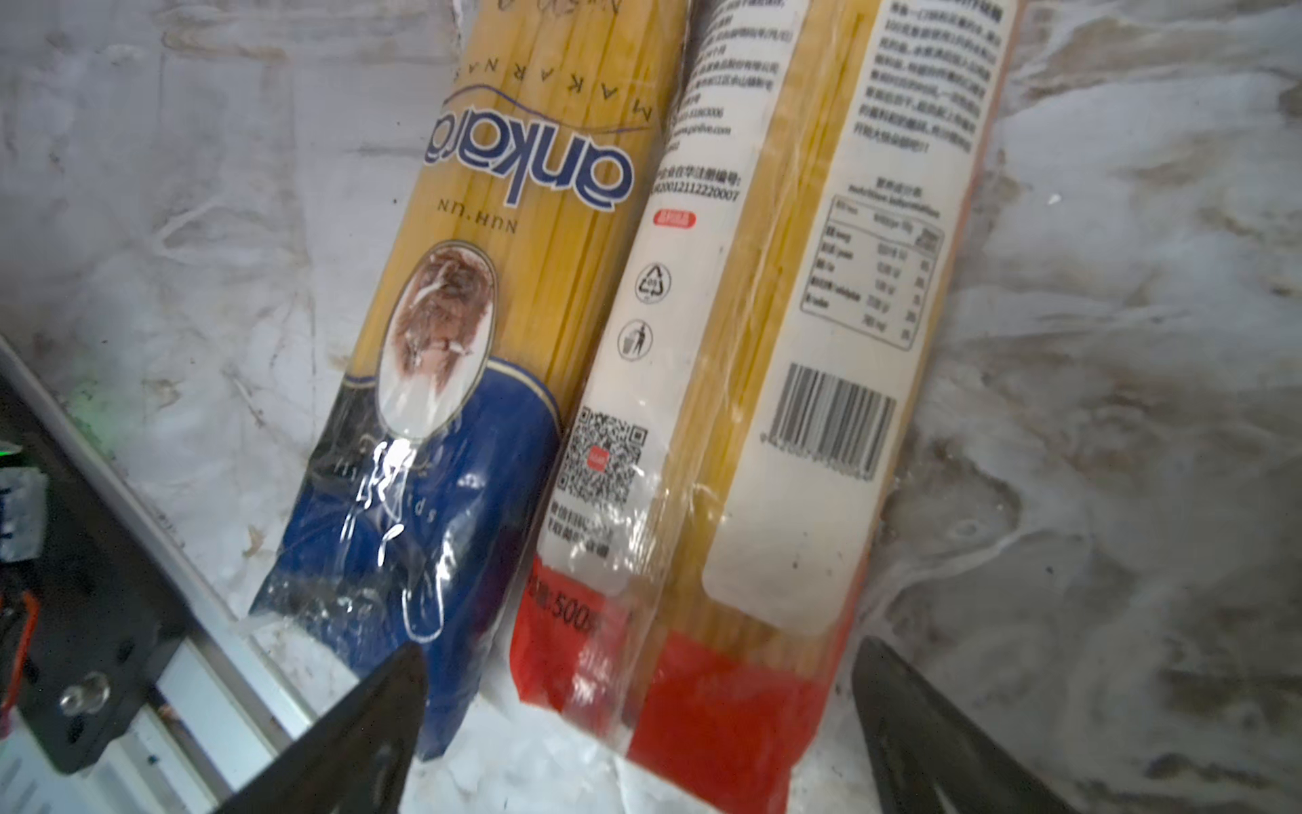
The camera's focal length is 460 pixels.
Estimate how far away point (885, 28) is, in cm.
11.7
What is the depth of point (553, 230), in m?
0.13
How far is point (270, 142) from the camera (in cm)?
19.5
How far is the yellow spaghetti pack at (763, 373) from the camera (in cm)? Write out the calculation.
Real size ≈ 8.0 cm
Endpoints: (606, 329), (908, 415)
Size in the image = sqrt((908 - 606)^2 + (415 - 329)^2) = 314 px
Distance = focal length * real size / size in the image = 460 * 8.0 / 314 = 11.7 cm
